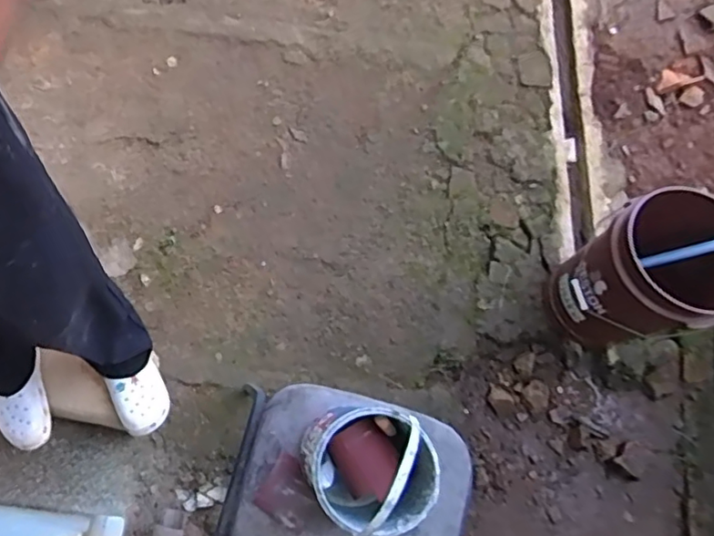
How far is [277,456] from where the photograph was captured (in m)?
1.027

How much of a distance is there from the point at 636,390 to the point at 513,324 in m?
0.371

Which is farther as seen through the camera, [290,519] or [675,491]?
[675,491]

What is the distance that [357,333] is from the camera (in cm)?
158.4

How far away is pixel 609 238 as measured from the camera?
57.47 inches

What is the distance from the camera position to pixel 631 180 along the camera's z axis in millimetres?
2001

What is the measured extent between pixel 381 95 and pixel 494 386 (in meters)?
0.914

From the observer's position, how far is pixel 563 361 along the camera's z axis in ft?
5.709

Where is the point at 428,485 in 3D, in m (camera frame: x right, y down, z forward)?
(0.099, 0.324, 0.905)

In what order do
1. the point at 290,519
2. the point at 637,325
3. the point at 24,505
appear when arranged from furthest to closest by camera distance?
the point at 637,325 > the point at 24,505 > the point at 290,519

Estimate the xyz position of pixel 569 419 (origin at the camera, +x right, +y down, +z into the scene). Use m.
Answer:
(0.542, 0.404, 1.688)

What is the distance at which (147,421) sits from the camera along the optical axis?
115.5cm

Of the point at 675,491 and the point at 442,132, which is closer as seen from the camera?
the point at 675,491

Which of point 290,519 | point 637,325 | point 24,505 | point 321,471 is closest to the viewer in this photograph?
point 321,471

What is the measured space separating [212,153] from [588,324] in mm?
1101

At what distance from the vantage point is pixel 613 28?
225.5 centimetres

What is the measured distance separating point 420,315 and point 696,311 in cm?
59.0

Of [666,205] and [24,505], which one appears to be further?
[666,205]

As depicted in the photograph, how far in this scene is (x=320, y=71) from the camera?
6.169 feet

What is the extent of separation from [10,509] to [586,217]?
5.694 feet

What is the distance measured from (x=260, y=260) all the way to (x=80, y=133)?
643 mm

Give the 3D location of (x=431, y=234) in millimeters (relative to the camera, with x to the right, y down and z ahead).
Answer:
(191, -91, 1736)

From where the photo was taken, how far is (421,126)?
1863mm
